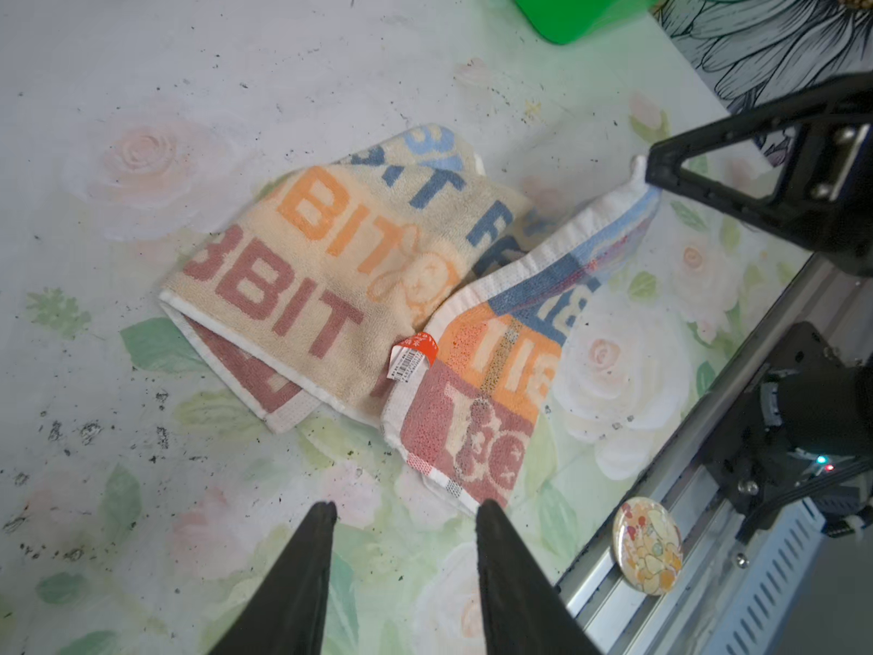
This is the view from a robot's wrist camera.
The axial distance from the jaws to the towel seen at (x=326, y=276) is 7 in.
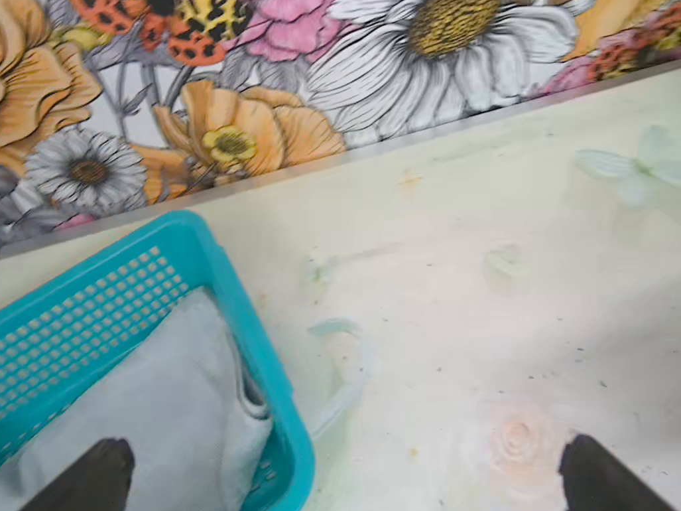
The axial distance from the jaws to the plain light grey towel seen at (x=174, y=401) is 9 in.
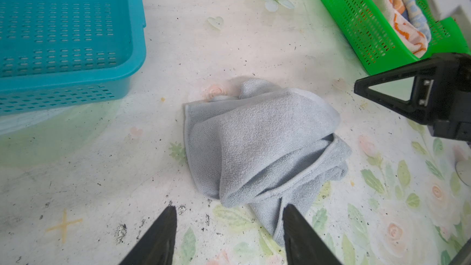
The axial distance from the jaws to the plain light grey towel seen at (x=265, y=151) is 4 in.
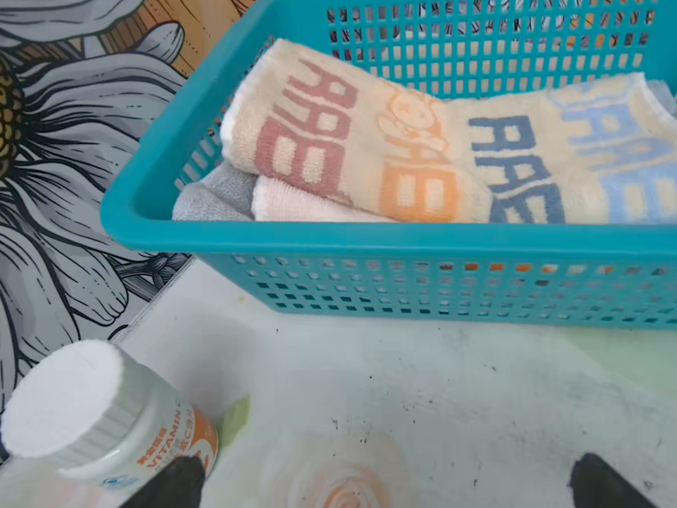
The axial distance from the jaws to the lettered towel seen at (x=581, y=154) is 7 in.
